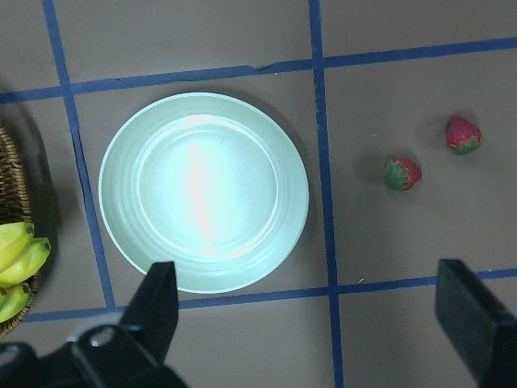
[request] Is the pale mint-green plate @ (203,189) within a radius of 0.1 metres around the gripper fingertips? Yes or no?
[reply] no
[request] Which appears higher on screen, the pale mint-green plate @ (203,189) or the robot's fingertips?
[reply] the pale mint-green plate @ (203,189)
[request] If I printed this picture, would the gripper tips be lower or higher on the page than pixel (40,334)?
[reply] higher
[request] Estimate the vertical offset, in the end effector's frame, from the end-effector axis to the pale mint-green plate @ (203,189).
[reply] 0.041 metres down
